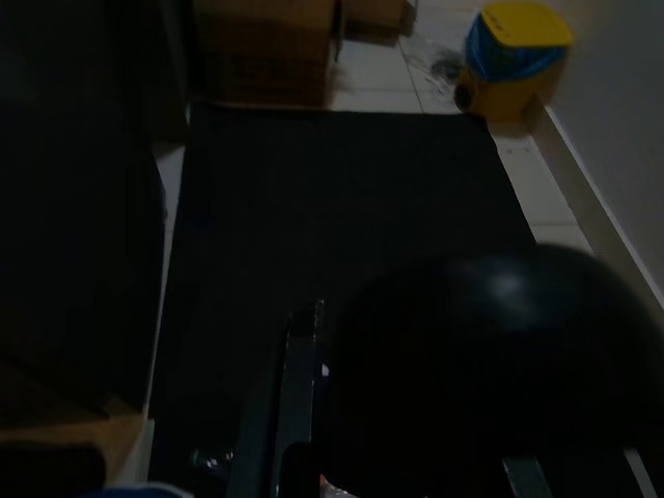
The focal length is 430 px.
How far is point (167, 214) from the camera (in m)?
0.958
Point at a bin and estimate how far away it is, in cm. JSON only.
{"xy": [517, 38], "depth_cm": 107.7}
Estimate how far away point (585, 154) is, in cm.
106.7
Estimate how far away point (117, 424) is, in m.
0.711
